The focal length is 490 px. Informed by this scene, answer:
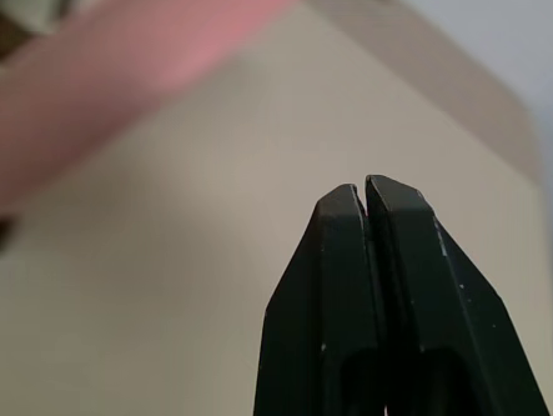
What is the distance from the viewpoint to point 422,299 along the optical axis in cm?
6.2

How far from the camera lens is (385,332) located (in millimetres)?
67

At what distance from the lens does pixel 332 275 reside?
0.221ft

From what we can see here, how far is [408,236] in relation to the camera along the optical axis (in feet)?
0.233

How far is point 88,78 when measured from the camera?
106 millimetres

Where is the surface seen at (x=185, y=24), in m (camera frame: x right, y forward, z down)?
(-0.019, 0.104, -0.039)

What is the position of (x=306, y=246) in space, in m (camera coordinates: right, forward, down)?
(0.005, 0.078, 0.006)

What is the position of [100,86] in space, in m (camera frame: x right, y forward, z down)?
(-0.037, 0.106, -0.026)

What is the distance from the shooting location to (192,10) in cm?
10.5

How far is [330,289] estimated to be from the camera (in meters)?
0.065

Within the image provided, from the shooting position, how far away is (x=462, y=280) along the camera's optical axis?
67mm

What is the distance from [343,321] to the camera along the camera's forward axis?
0.202 ft
